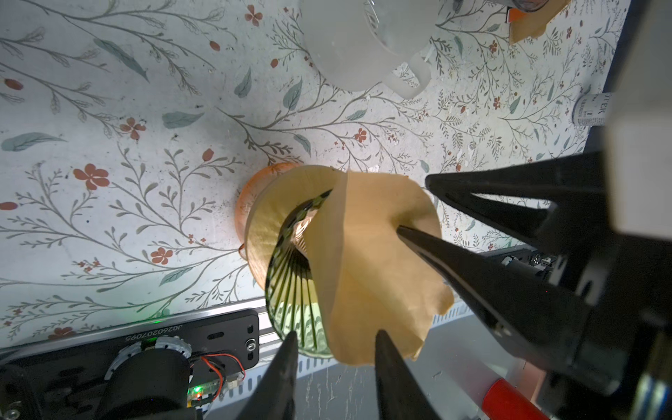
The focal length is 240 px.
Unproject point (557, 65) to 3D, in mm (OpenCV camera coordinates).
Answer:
(402, -244, 427)

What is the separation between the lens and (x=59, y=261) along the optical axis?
0.187m

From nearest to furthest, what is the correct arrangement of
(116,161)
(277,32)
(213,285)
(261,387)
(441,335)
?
(261,387)
(116,161)
(277,32)
(213,285)
(441,335)

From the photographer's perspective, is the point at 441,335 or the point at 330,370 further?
the point at 441,335

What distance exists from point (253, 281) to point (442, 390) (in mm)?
521

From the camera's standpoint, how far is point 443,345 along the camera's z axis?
0.486 metres

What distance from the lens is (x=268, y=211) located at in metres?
0.152

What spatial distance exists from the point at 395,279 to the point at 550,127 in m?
0.546

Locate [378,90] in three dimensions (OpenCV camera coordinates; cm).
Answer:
(5.0, -13.2, 27.9)

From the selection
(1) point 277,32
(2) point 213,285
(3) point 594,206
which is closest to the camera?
(3) point 594,206

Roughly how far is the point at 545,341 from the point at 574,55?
0.611m

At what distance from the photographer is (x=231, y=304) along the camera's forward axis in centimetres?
26.0

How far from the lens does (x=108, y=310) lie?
8.25 inches

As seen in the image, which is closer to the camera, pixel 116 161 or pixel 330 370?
pixel 116 161

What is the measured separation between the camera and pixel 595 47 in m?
0.467

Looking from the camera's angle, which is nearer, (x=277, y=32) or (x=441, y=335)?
(x=277, y=32)

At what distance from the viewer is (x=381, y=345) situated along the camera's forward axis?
0.277 ft

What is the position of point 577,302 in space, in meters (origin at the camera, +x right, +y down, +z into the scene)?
(0.077, 0.028, 0.075)

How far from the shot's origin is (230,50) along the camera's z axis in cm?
20.4

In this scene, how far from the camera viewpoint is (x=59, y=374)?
200 mm

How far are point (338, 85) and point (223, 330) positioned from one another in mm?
268

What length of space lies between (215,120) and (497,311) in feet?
0.773

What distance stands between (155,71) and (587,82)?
740mm
